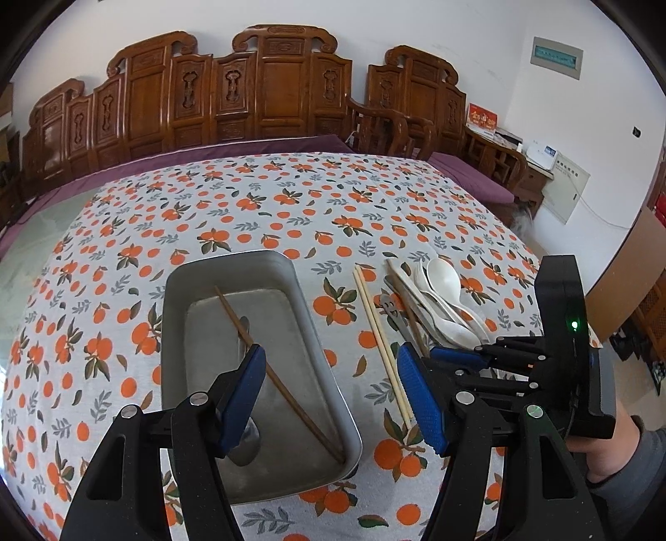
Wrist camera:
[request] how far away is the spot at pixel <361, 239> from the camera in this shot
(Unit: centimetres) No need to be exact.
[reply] 37 cm
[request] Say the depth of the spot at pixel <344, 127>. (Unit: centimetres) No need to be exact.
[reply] 116 cm
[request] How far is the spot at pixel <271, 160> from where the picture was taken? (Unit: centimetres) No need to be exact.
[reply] 57 cm
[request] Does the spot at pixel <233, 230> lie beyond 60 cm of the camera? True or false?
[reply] False
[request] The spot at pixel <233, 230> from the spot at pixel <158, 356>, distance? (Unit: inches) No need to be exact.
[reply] 8 in
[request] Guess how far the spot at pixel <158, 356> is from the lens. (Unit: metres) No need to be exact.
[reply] 0.20 m
